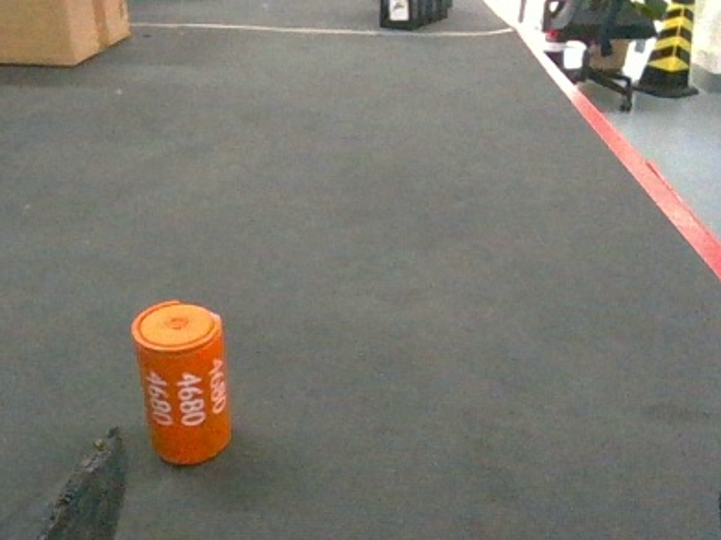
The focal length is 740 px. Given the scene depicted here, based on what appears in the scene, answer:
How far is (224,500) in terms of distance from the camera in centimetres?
38.3

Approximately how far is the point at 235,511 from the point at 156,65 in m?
0.996

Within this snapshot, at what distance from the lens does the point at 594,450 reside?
0.433 meters

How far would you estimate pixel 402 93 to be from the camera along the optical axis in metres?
1.112

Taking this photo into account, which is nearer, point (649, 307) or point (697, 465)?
point (697, 465)

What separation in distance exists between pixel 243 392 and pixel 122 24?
44.22 inches

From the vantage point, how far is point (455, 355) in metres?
0.511

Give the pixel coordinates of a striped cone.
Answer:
(673, 34)

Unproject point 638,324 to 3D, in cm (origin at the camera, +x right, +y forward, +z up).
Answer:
(20.8, 56.3, -4.2)

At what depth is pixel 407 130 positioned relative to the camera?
37.92 inches

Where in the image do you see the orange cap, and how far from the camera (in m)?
(183, 385), 0.375 m

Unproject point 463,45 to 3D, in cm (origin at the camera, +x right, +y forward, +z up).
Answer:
(19.1, 142.2, 42.0)

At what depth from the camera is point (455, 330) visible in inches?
21.32

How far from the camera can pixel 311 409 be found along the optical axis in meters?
0.452

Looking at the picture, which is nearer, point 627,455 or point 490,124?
point 627,455

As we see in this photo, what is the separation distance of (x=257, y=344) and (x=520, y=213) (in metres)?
0.345

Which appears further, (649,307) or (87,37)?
(87,37)

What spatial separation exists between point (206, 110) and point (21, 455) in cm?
68.1

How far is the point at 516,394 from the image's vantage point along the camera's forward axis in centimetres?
47.5
